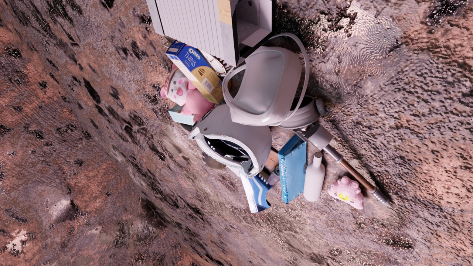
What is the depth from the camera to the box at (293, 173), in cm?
99.1
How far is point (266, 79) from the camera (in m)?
0.750
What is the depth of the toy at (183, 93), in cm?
108.1
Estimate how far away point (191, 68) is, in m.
0.885
